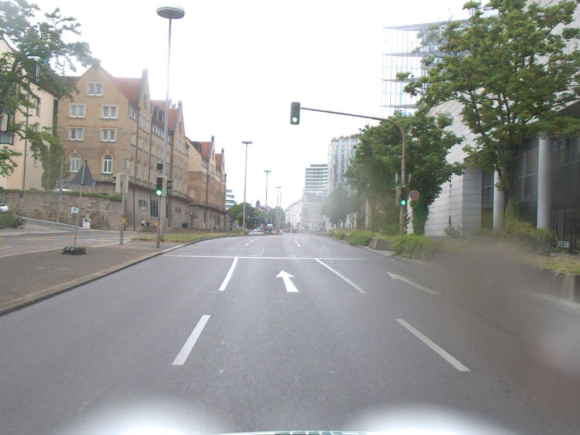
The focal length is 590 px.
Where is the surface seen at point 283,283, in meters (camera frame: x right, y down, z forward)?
(-0.15, 1.46, 13.49)

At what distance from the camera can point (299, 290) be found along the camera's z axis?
12.2m

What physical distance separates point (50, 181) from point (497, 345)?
68260 millimetres

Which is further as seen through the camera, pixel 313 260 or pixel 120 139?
pixel 120 139

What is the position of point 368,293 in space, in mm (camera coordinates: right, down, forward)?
(1598, 1468, 11872)

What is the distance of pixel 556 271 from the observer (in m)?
11.2

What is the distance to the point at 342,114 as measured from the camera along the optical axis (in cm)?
2694

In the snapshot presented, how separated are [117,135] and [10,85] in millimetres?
35347

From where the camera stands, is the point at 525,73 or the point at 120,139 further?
the point at 120,139

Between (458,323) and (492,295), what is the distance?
367cm

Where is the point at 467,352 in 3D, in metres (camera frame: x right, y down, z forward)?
(2.06, 1.49, 6.79)

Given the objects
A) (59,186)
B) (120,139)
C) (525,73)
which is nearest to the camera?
(525,73)

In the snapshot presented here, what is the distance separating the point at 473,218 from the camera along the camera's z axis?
44.3m

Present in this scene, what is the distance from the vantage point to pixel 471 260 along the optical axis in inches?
618

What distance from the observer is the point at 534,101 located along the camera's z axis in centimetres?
2017

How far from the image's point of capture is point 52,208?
2498 inches

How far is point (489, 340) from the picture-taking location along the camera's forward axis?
24.7 feet

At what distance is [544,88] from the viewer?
19466 mm

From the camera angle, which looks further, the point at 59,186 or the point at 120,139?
the point at 120,139

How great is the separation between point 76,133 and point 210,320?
74555 mm

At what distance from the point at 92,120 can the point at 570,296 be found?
74564 millimetres

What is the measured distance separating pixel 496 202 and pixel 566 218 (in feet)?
28.3

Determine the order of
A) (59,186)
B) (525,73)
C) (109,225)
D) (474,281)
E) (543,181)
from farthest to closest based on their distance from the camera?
(109,225) → (59,186) → (543,181) → (525,73) → (474,281)
